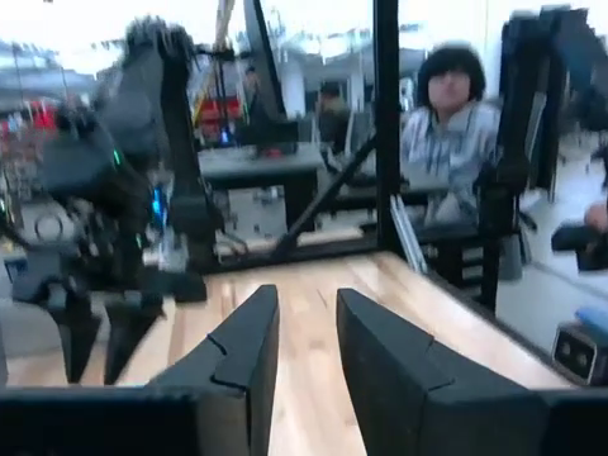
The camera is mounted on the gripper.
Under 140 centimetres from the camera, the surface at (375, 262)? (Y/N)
Y
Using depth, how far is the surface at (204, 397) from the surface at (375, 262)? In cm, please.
About 63.1 centimetres
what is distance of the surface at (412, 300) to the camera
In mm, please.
About 533 millimetres
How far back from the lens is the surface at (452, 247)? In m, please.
About 0.843 metres
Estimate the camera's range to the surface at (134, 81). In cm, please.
About 42.8 centimetres
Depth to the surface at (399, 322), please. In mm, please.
About 84 millimetres
